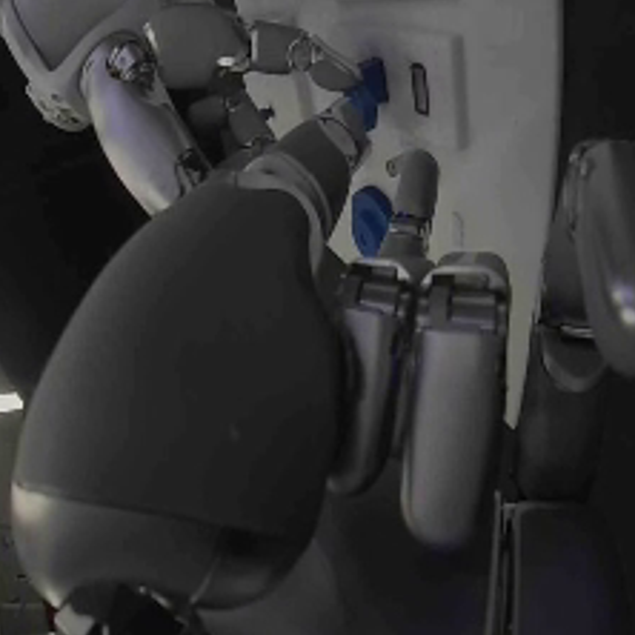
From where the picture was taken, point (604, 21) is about 10.0 centimetres away.
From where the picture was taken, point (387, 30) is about 18.7 centimetres away.
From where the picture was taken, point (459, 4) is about 14.6 centimetres away.
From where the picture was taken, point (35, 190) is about 88.6 centimetres away.
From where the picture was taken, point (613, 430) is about 17.6 centimetres away.
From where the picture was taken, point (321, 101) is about 29.0 centimetres away.
